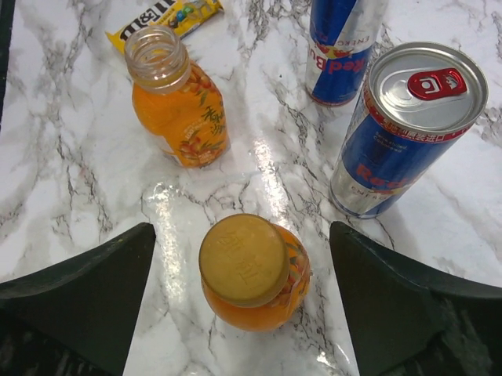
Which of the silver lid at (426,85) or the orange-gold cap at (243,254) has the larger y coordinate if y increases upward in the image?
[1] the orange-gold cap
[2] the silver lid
[2] the silver lid
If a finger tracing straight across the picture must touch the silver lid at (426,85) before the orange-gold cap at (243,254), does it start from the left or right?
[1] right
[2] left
[1] right
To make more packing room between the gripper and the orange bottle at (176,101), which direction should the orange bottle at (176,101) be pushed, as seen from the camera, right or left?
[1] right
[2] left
[2] left
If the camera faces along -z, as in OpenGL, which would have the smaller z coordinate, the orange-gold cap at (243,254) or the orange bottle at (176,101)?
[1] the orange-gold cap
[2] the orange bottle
[2] the orange bottle
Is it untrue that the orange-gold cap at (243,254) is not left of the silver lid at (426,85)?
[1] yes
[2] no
[1] yes
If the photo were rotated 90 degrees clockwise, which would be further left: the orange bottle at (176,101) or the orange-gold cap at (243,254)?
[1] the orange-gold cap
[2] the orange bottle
[1] the orange-gold cap
